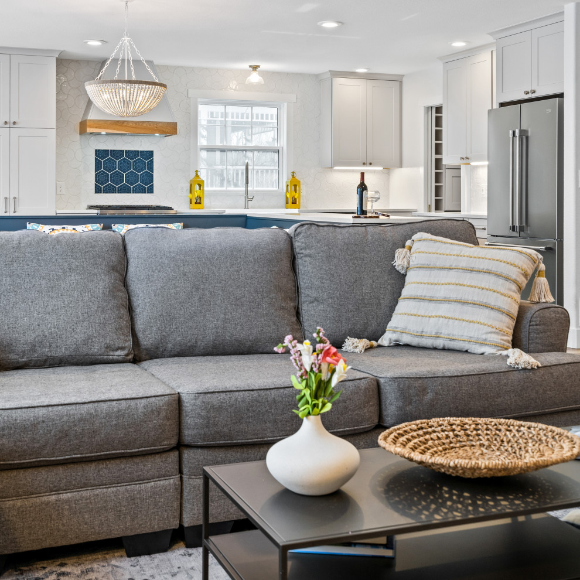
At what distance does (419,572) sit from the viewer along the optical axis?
1.37m

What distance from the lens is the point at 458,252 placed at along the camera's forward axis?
270 cm

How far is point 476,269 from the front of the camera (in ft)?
8.63

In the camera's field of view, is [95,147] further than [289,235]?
Yes

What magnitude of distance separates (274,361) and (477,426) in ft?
2.96

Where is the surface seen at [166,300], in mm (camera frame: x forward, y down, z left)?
(2512, 39, 448)

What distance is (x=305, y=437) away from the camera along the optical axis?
4.44 feet

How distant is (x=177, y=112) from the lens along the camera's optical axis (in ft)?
24.7

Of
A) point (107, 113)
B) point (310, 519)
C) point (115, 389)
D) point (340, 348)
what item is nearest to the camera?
point (310, 519)

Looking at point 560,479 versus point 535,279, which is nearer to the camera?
point 560,479

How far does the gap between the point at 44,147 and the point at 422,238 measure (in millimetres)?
5006

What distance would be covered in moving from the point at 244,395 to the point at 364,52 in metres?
5.53

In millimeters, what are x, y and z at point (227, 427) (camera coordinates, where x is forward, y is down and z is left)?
(1962, 388, 176)

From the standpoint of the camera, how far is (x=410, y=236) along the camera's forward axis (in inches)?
115

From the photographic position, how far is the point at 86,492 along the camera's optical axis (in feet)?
6.15

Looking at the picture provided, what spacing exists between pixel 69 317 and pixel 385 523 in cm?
149

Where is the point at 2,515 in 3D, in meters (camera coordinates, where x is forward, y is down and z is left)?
(1.79, 0.58, 0.74)

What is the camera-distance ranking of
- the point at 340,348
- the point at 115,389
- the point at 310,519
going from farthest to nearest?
the point at 340,348, the point at 115,389, the point at 310,519

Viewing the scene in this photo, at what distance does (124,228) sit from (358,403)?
2039 millimetres

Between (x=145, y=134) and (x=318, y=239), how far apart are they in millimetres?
4899

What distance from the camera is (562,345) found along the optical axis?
105 inches

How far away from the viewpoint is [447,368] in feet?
7.38
